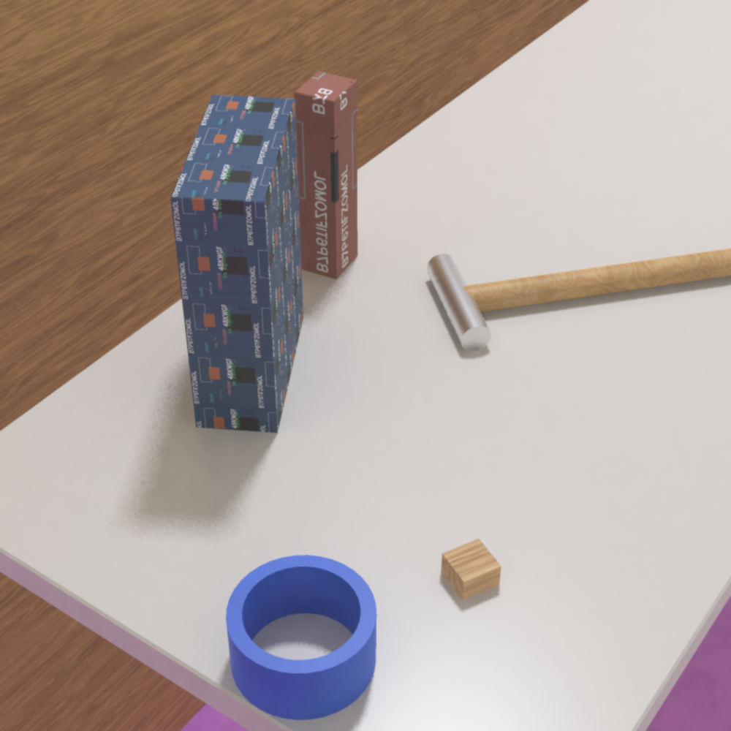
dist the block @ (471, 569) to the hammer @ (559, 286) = 343 mm.
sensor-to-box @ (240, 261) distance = 917 mm.
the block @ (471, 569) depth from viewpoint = 887 mm.
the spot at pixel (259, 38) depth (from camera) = 1445 mm.
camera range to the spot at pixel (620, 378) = 1074 mm.
